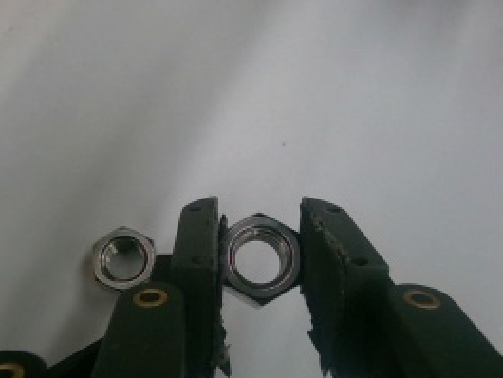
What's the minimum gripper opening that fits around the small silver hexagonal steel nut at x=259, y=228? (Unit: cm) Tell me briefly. 1.9 centimeters or so.
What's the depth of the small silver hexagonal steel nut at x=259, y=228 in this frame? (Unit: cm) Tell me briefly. Roughly 9.3 centimeters.
